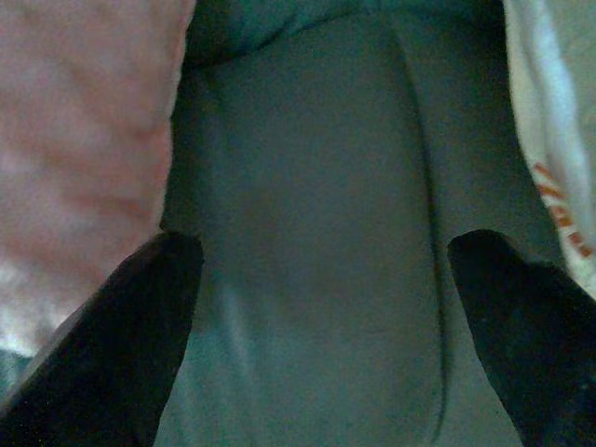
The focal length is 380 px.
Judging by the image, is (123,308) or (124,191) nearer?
(123,308)

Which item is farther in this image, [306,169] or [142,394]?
[306,169]

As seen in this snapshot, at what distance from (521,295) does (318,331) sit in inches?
3.45

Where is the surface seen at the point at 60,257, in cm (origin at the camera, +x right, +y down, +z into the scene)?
(-6.8, 1.1, 10.5)

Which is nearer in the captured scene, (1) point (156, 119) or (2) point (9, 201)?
(2) point (9, 201)

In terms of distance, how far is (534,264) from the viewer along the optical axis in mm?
72

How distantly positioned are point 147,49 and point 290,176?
8.0cm

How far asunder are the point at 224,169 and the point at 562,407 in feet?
0.431

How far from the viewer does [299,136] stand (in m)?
0.164

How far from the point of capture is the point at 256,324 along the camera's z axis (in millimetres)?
144

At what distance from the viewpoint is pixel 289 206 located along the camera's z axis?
15.3cm

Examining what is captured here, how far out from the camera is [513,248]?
0.269ft

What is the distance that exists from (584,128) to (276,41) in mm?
138

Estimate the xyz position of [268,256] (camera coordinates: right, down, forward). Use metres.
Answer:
(-0.012, 0.015, 0.149)

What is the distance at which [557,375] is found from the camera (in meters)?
0.061

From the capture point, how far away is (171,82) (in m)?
0.168

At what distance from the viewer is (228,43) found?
184 millimetres

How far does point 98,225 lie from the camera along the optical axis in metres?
0.114

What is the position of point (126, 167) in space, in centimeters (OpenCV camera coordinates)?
(-6.4, -1.9, 13.7)

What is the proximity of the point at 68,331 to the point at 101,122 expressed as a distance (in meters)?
0.098

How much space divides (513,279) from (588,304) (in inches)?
0.51

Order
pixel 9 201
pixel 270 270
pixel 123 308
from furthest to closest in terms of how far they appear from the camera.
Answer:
pixel 270 270, pixel 9 201, pixel 123 308

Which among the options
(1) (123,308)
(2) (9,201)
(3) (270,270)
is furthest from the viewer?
(3) (270,270)
